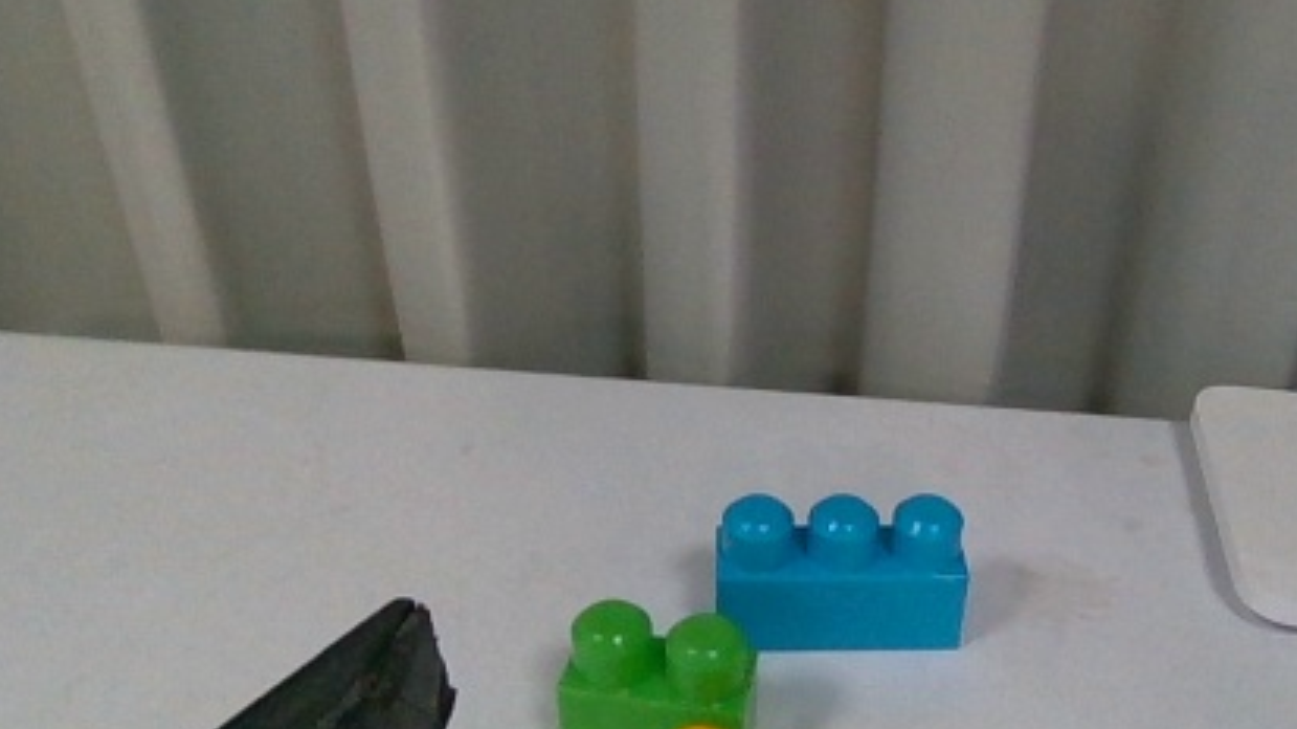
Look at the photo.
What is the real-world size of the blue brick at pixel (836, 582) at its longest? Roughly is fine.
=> ~10 cm.
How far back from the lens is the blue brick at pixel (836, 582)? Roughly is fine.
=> ~47 cm.
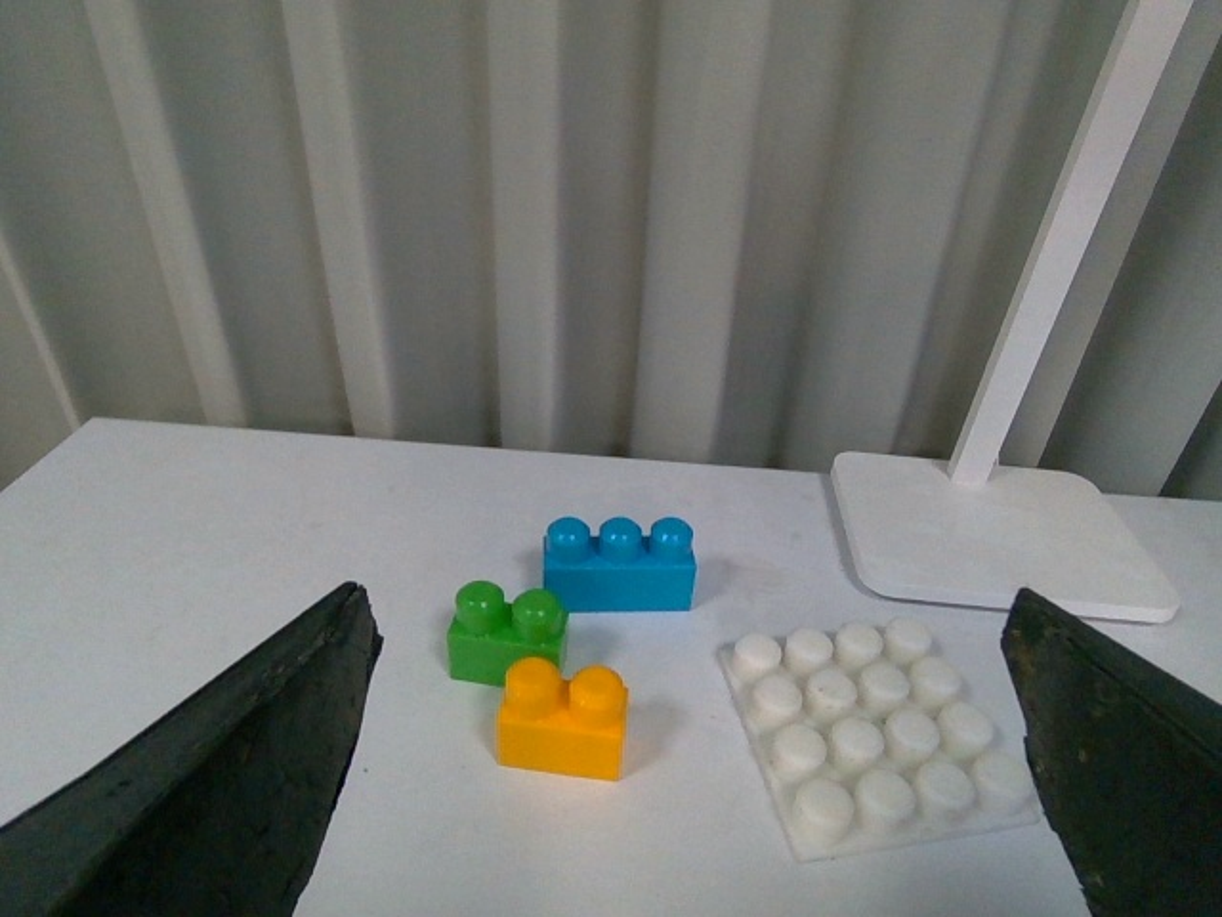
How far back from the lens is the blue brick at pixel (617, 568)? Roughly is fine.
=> ~48 cm.
